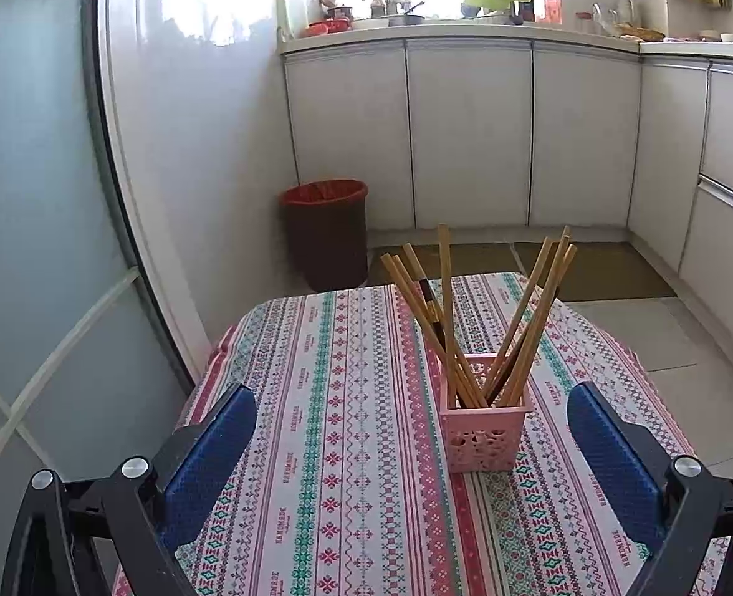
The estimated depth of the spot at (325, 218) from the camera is 104.3 centimetres.
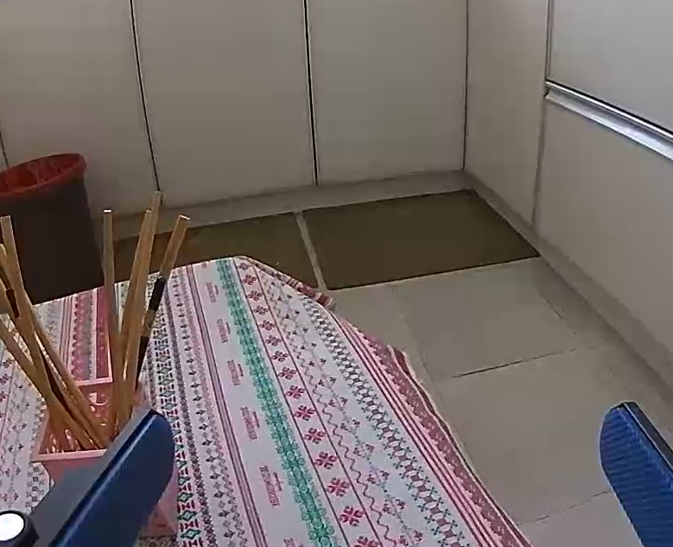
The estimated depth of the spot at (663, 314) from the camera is 69.3 centimetres.
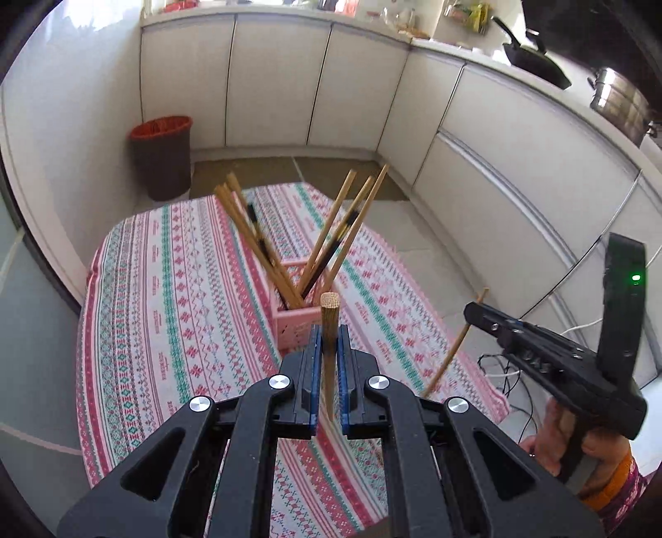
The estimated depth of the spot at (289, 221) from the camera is 49.6 centimetres.
